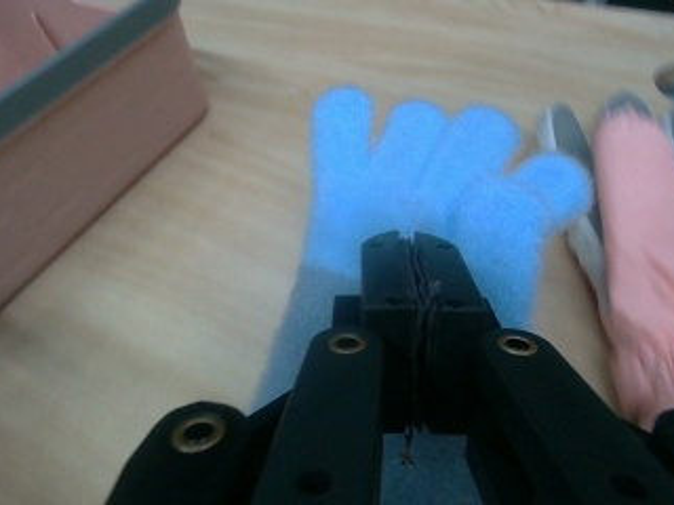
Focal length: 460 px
Input: Which sits further from the lens, the blue glove near (409, 200) or the surface at (175, 47)?
A: the surface at (175, 47)
B: the blue glove near (409, 200)
Output: A
Input: Any idea how far the blue glove near (409, 200) is from the surface at (114, 392)?
A: 8 centimetres
B: 4 centimetres
C: 17 centimetres
Output: C
Input: Checking: how far is the surface at (670, 291) from my camera right now?
A: 61 centimetres
B: 32 centimetres
C: 17 centimetres
Output: C
Input: What's the depth of the surface at (279, 41) in this frame?
A: 38 centimetres
B: 377 centimetres
C: 175 centimetres
D: 81 centimetres
Output: A
Input: Q: distance between the surface at (670, 291) and the surface at (175, 47)?
A: 28 centimetres
B: 42 centimetres
Output: A
Input: In this picture, how far from the camera is the surface at (394, 409)?
A: 4 centimetres
B: 8 centimetres
C: 1 centimetre
D: 2 centimetres
Output: B
Input: How far would I have to move to get from the surface at (279, 41) to the surface at (394, 409) in a straight line?
A: 37 centimetres
B: 72 centimetres
Output: A
